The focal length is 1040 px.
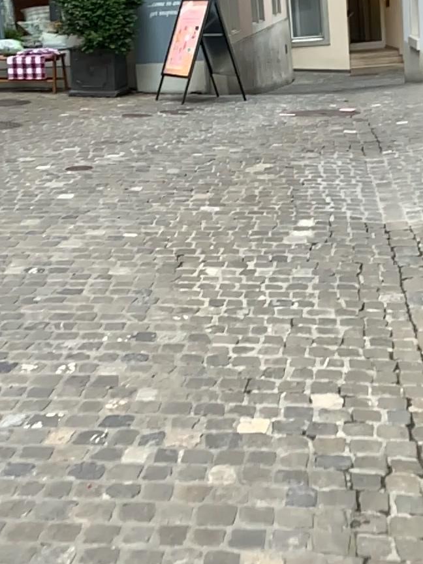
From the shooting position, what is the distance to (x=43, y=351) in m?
3.95

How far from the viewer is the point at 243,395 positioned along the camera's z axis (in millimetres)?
3552

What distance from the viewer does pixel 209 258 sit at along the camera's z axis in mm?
4962

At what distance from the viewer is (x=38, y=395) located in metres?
3.59

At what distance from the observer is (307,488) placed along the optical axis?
2.97 meters

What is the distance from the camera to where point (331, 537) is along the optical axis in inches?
108

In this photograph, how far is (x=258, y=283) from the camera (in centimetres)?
461

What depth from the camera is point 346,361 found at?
378 cm
